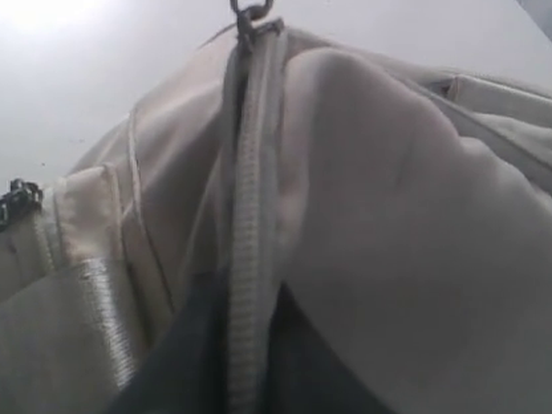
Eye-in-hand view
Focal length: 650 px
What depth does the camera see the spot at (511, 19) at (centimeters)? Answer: 78.9
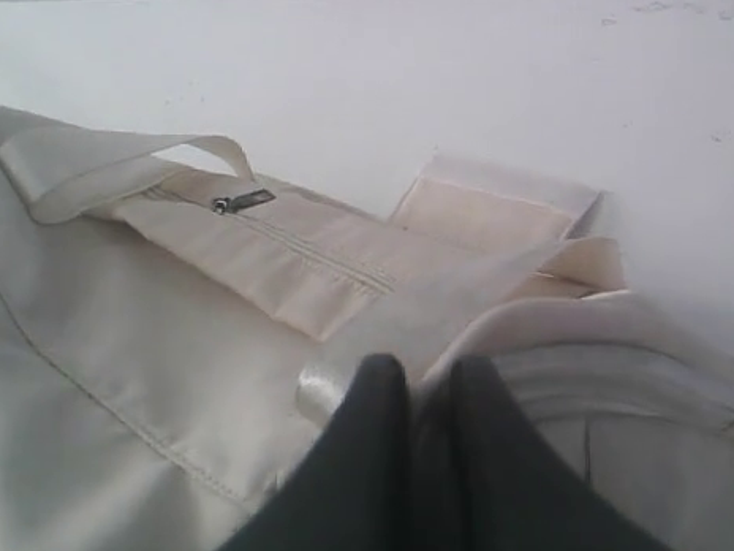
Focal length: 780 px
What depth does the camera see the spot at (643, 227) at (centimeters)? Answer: 40.3
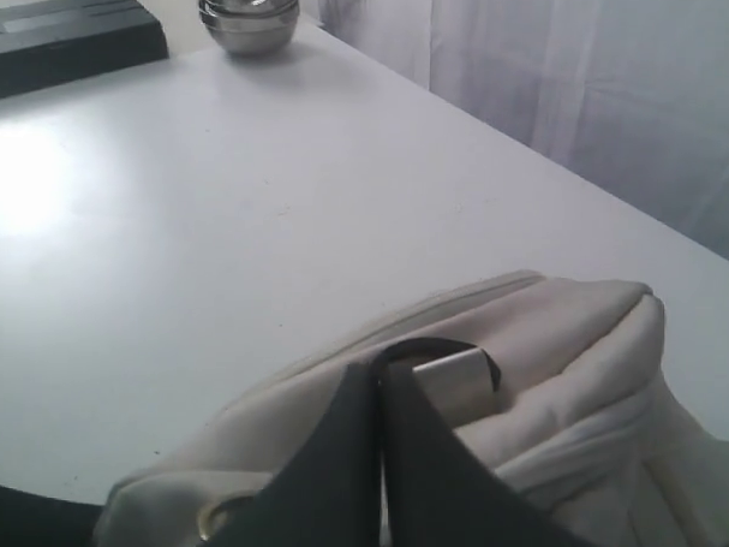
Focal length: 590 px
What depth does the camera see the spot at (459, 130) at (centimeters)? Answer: 72.4
